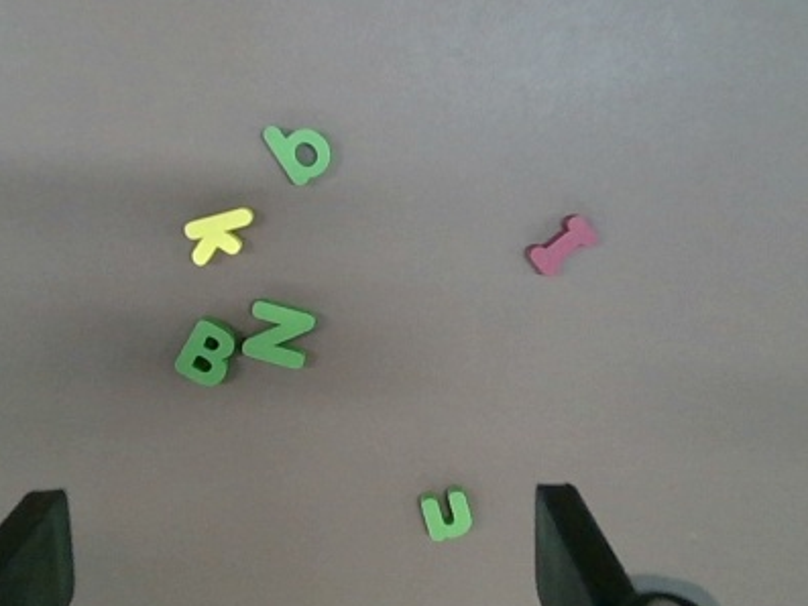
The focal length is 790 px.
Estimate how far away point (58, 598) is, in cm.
13.9
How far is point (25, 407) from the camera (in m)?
0.41
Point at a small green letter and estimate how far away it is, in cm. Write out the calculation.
Position in the image: (204, 356)
Edges: (193, 382), (223, 323)
Size in pixels = √((223 - 193)² + (382 - 323)²) = 66 px
Real size ≈ 3.4 cm
Distance = focal length × real size / size in pixels = 790 × 3.4 / 66 = 40.7 cm
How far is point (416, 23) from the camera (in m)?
0.38
